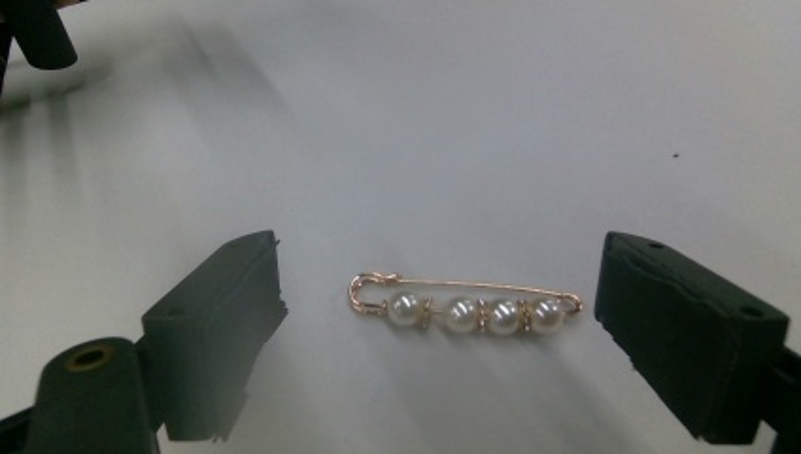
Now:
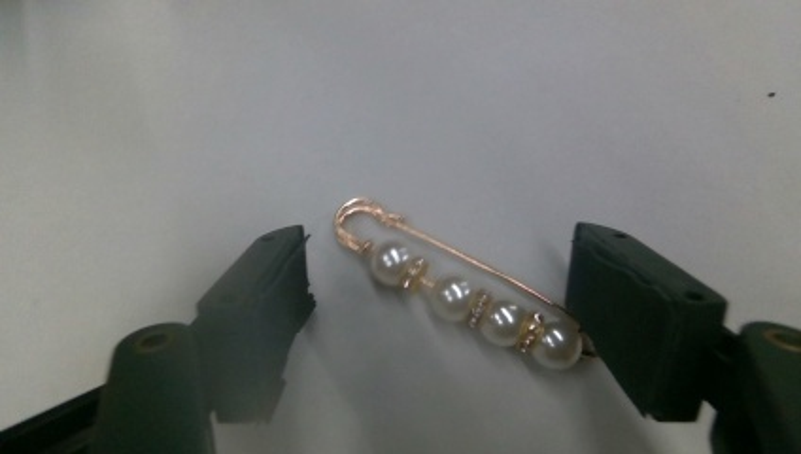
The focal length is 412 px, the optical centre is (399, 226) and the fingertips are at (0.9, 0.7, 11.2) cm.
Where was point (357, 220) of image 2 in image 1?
[367, 289]
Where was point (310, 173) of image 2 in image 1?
[324, 256]
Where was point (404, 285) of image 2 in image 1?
[423, 325]
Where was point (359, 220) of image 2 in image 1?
[369, 288]
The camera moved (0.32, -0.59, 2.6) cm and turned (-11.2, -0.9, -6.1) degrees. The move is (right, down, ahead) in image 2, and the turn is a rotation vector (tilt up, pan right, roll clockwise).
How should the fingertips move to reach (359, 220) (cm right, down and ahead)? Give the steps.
Match in image 1: (369, 288)
Lens distortion: small
Without the rotation = (369, 288) rotated by (11.2, 0.9, 6.1) degrees = (374, 204)
Shift in y = 204 − 220 = -16 px
Pixels from centre = 204 − 226 = -22 px
Depth = (focal length × move down − pixels from centre × move ahead) / shift = (412 × (-0.59) − (-22) × 2.6) / (-16) = (-243.08 − (-57.2)) / (-16) = -185.88 / (-16) = 11.6 cm
Right of the camera = (x − centre x) × depth / focal length = (359 − 399) × 11.6 / 412 = -1.1 cm
Down from the camera = (y − centre y) × depth / focal length = (220 − 226) × 11.6 / 412 = -0.2 cm
Offset = (right, down, depth) − fingertips = (-1.1, -0.2, 11.6) − (0.9, 0.7, 11.2) = (-2.0, -0.9, 0.4) cm
Between the fingers? maybe
